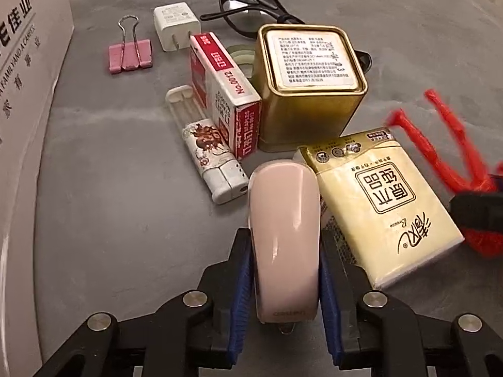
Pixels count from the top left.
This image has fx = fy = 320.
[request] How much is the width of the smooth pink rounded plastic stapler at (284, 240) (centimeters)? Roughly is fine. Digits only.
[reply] 2
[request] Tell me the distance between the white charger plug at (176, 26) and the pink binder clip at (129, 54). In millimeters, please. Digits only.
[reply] 40
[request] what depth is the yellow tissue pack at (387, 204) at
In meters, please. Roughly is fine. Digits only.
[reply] 0.13
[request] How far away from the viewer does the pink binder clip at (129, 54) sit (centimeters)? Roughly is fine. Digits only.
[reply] 20
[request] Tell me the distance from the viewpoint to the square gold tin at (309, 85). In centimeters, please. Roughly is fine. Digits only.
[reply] 14
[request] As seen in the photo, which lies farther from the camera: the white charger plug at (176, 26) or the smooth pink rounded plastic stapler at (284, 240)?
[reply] white charger plug
